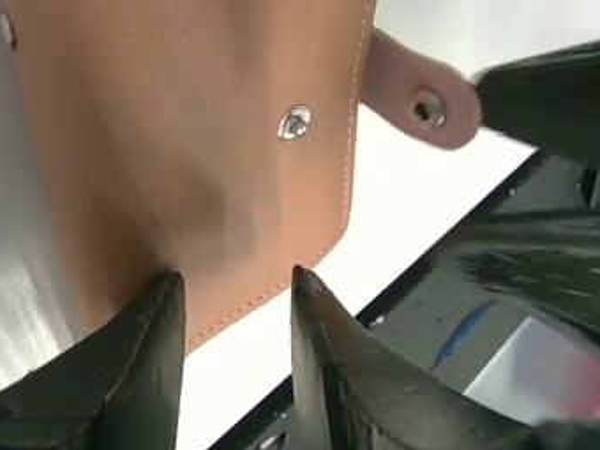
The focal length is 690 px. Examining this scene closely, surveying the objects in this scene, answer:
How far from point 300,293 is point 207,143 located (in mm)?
34

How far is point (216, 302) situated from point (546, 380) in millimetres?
425

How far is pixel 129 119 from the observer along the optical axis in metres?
0.117

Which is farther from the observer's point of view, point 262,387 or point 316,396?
point 262,387

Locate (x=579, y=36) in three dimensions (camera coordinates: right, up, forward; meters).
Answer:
(0.125, 0.085, 0.320)

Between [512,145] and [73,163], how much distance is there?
0.239 m

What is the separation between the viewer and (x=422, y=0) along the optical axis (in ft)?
0.686

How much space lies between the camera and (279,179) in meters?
0.158

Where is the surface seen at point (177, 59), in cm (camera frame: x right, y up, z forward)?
(-2.1, 2.9, 11.7)

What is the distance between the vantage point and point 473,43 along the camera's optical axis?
24.5cm

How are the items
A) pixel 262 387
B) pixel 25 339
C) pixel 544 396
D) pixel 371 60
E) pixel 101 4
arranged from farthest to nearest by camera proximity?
pixel 544 396, pixel 262 387, pixel 371 60, pixel 25 339, pixel 101 4

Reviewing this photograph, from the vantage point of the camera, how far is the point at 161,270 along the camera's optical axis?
0.144 metres

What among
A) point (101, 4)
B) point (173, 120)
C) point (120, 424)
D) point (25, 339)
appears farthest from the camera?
point (25, 339)

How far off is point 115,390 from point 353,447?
0.115 feet

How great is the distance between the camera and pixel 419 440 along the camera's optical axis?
0.136ft

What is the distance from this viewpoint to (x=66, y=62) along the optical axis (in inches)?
4.17

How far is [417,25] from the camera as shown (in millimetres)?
212

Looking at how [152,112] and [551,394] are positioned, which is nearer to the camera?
[152,112]

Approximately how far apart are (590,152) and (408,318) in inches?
5.82

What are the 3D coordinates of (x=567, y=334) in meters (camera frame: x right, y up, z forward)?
(0.052, -0.021, 0.141)

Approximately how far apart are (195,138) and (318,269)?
0.105 metres

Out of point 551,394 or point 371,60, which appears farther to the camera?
point 551,394

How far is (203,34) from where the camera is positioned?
11.8 centimetres
